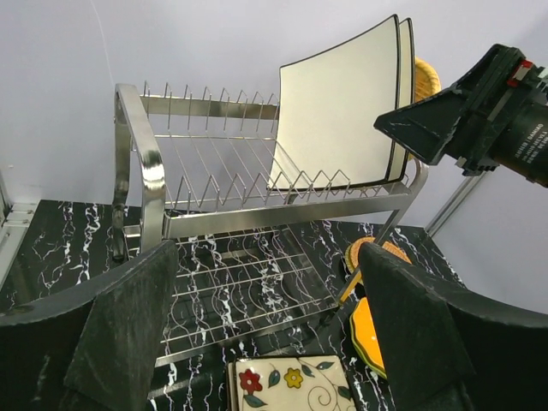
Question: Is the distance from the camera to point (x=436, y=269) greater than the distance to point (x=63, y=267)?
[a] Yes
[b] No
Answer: [a]

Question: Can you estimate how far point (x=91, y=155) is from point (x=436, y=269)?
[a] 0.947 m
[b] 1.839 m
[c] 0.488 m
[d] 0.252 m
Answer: [a]

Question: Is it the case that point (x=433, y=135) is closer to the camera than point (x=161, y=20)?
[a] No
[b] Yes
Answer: [b]

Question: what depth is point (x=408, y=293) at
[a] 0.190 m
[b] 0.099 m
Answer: [b]

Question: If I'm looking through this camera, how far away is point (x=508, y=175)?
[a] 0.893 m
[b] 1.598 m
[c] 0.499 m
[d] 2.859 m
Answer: [a]

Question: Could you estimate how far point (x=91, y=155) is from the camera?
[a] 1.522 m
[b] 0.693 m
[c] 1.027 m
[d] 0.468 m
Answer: [b]

